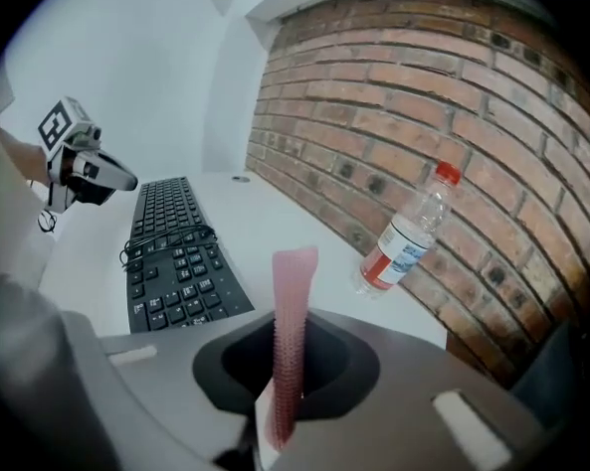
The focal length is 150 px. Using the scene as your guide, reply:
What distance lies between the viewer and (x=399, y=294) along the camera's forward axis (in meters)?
0.26

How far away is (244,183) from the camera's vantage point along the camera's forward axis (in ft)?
1.59

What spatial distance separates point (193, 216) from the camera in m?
0.23

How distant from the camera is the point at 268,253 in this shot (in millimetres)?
254

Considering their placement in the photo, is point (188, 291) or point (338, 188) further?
point (338, 188)

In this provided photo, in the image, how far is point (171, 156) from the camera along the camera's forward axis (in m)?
0.46

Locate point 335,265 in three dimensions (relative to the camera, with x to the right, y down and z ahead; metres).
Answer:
(0.078, 0.058, 0.277)

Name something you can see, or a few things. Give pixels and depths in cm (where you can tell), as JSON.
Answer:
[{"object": "coiled cable", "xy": [168, 238]}, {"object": "cloth", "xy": [295, 284], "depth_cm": 8.6}]

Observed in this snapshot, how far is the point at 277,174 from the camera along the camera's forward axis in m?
0.50

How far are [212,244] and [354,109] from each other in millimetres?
392

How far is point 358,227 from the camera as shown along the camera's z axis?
0.33 metres

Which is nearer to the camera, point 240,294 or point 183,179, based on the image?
point 240,294

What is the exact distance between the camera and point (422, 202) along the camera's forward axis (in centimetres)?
15.0

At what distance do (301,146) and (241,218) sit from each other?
270 millimetres

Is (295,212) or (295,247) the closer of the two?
(295,247)

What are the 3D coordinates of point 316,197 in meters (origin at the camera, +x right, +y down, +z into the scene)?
(0.060, -0.105, 0.400)

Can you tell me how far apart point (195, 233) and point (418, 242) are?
30.6cm

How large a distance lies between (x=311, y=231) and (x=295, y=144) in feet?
0.90
